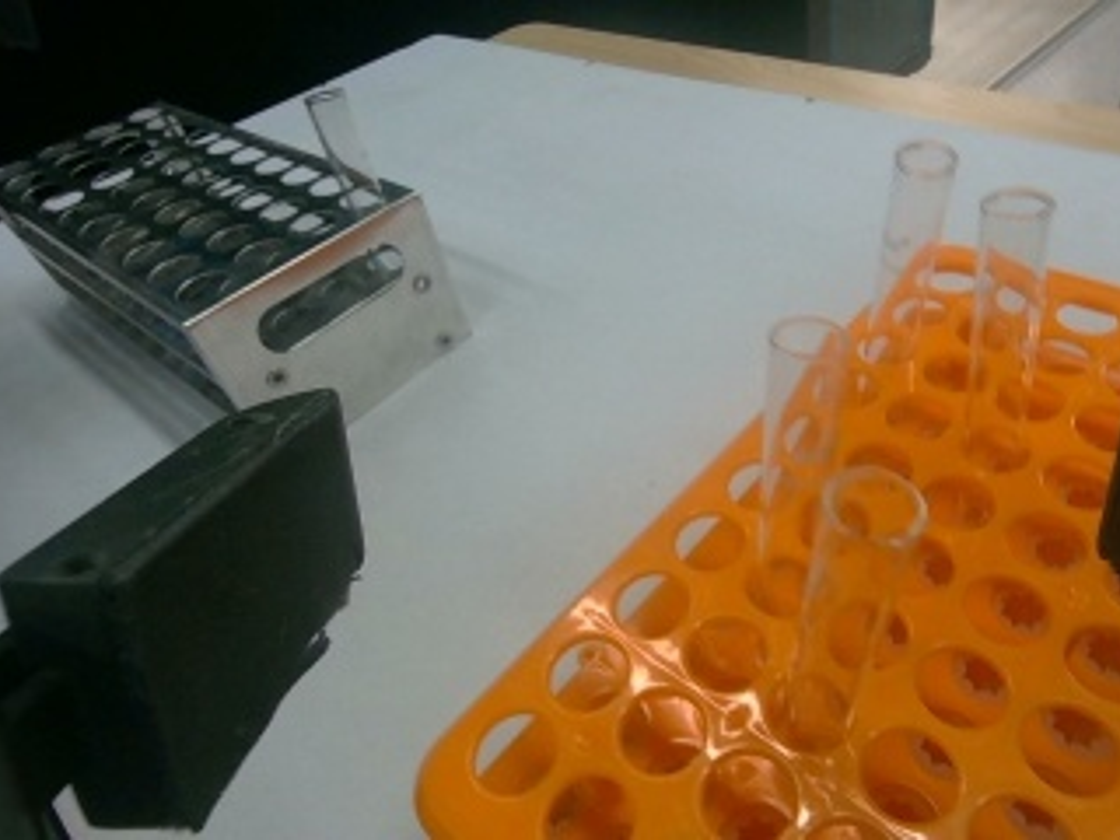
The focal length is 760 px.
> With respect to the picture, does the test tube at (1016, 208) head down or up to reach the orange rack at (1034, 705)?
Down
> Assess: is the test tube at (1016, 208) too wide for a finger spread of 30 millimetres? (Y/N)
N
